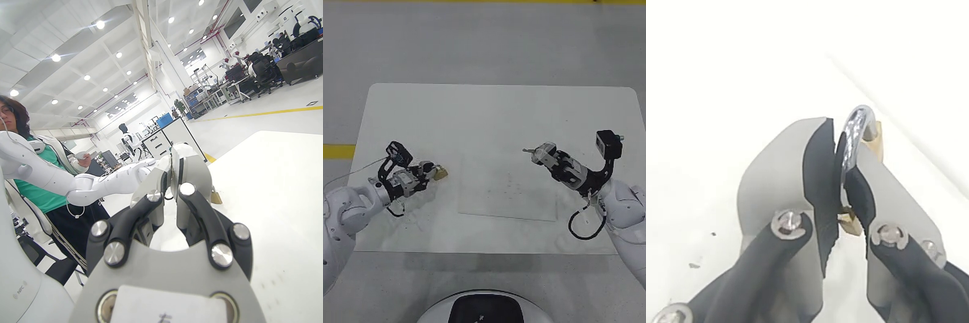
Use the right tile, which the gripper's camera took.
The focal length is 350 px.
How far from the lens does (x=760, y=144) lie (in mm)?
204

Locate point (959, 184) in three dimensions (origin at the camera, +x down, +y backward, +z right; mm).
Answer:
(15, -206, 94)

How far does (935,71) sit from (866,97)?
5.9 cm

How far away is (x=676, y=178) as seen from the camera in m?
0.192

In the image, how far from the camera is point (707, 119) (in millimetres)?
206

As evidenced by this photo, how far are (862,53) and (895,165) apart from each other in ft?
0.278

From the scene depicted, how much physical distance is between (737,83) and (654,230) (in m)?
0.096

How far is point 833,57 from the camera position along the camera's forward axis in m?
0.232

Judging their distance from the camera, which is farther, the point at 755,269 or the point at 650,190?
the point at 650,190

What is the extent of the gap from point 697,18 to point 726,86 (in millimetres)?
57

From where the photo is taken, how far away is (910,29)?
0.250 metres

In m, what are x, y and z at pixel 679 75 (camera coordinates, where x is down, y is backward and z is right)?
(-0.052, -0.216, -0.077)

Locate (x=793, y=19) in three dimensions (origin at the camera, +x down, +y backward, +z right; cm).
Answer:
(-9.9, -24.2, -1.0)

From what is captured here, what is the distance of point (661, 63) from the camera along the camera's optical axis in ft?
0.718

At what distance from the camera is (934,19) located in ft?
0.845

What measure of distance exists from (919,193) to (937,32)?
0.133 m

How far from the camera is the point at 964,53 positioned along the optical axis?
0.810 feet

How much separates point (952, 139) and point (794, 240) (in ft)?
0.547

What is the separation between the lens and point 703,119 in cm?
20.6
